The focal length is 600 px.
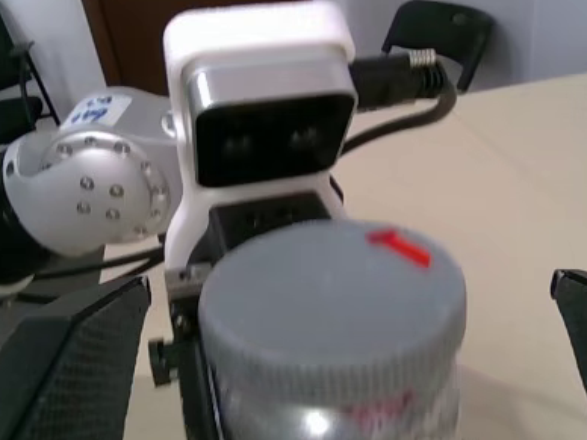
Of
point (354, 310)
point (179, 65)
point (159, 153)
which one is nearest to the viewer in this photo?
point (354, 310)

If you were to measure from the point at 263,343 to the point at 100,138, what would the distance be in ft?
0.54

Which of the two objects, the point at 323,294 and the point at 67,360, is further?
the point at 323,294

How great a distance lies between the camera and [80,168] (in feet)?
0.76

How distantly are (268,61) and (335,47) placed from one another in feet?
0.06

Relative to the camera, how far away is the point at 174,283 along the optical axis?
0.18m

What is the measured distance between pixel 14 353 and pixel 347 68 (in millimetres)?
112

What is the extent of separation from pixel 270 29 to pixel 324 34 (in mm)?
14

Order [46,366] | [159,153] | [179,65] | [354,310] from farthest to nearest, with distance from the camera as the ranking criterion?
1. [159,153]
2. [179,65]
3. [354,310]
4. [46,366]

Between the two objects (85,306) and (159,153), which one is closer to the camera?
(85,306)

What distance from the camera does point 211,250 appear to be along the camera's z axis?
0.18 meters

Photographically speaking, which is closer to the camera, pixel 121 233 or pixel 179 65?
pixel 179 65

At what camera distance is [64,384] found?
2.68 inches

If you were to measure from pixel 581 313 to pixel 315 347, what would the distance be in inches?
1.71

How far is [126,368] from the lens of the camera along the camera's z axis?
87 millimetres

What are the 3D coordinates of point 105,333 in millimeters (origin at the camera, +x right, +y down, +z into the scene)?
(-26, 16, 81)

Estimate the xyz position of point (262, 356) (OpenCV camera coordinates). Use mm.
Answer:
(-4, 20, 86)

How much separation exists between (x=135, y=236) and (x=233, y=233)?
0.10m

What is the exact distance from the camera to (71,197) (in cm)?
23.5

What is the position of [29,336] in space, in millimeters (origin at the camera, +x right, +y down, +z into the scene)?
(-33, 14, 73)

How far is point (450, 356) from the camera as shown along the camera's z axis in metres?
0.09

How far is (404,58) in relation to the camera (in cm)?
18.8

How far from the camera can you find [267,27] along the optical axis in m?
0.15
